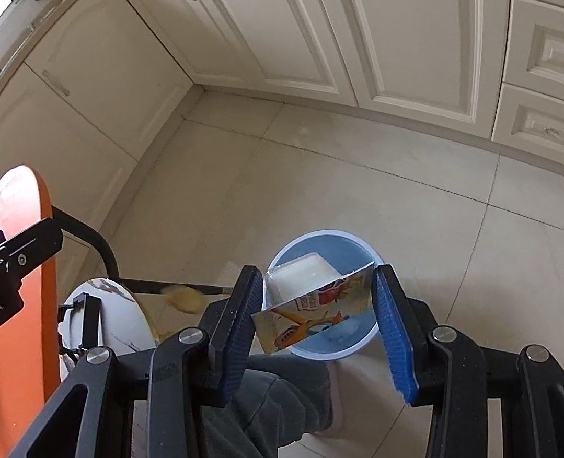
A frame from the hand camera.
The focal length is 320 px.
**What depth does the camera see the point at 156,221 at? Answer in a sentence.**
The range from the camera to the point at 156,221 is 115.9 cm.

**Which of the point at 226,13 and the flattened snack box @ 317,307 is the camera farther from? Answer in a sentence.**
Given the point at 226,13 and the flattened snack box @ 317,307, the farther one from the lens is the point at 226,13.

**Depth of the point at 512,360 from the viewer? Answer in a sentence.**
Relative to the camera, the point at 512,360 sits at a depth of 6.4 cm.

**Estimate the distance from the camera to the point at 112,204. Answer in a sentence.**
The distance between the camera and the point at 112,204 comes out to 119.5 cm.

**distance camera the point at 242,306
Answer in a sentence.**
The distance between the camera and the point at 242,306 comes out to 9.4 cm.

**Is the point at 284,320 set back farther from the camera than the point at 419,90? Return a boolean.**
false

